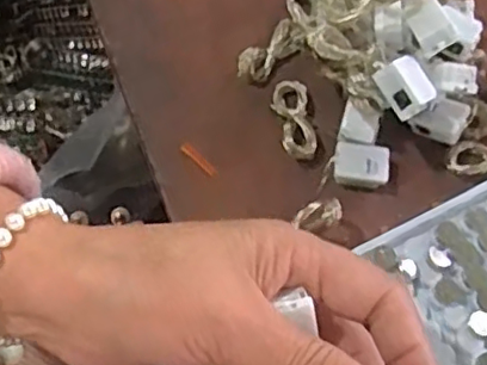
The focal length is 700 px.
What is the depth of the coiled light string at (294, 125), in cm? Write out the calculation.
Edges: (286, 80), (301, 161)
Physical size ≈ 4.4 cm
Size in the image = √((301 − 286)² + (161 − 80)²) = 82 px
Distance = focal length × physical size / size in the image = 700 × 4.4 / 82 = 37.6 cm
